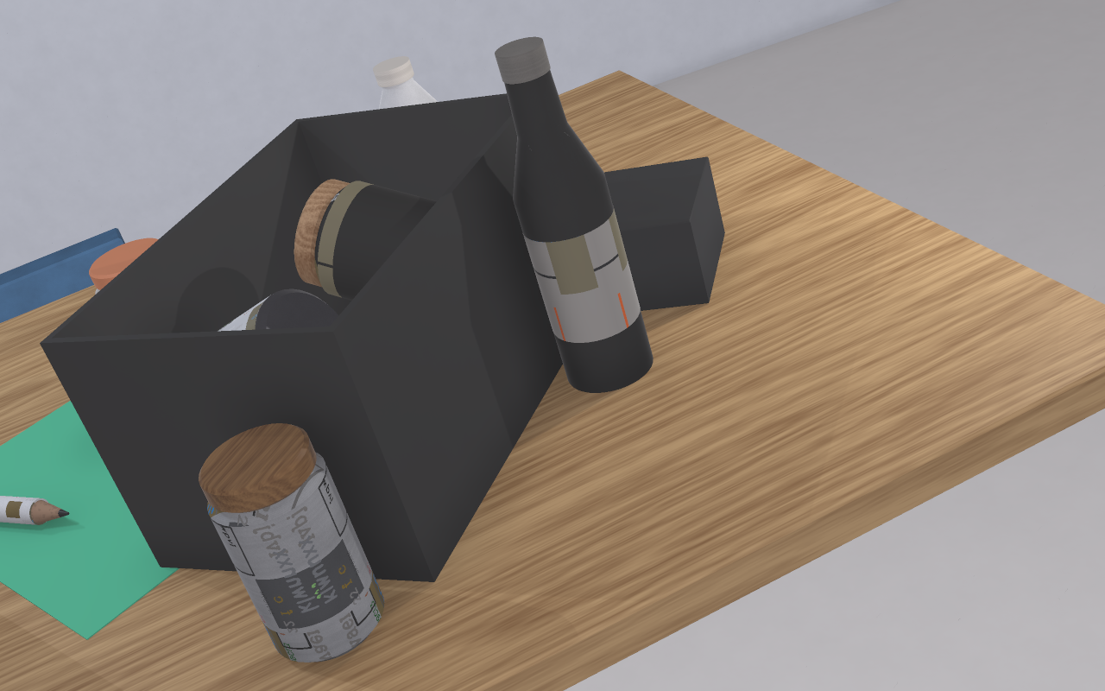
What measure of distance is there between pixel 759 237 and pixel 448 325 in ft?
1.056

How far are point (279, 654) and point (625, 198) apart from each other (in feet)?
1.360

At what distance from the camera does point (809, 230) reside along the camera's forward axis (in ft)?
3.237

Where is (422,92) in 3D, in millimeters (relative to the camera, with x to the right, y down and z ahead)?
(-103, -200, 1044)

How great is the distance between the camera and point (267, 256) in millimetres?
932

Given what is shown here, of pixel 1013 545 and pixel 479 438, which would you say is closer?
pixel 479 438

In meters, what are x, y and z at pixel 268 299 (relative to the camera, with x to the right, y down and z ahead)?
(-0.166, -0.027, 0.770)

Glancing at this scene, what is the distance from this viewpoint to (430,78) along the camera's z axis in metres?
3.556

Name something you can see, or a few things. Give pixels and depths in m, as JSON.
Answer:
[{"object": "bottle", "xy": [571, 232], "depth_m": 0.811}]

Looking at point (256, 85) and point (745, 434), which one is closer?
point (745, 434)

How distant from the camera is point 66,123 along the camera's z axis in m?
3.386

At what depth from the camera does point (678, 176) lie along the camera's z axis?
0.967 metres

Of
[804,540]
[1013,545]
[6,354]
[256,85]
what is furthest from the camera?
[256,85]

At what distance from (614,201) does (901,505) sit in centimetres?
33.3

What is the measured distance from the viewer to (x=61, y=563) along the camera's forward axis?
865mm

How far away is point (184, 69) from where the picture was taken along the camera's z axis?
11.138 ft

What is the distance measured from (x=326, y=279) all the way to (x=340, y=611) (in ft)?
0.788

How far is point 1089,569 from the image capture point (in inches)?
68.91
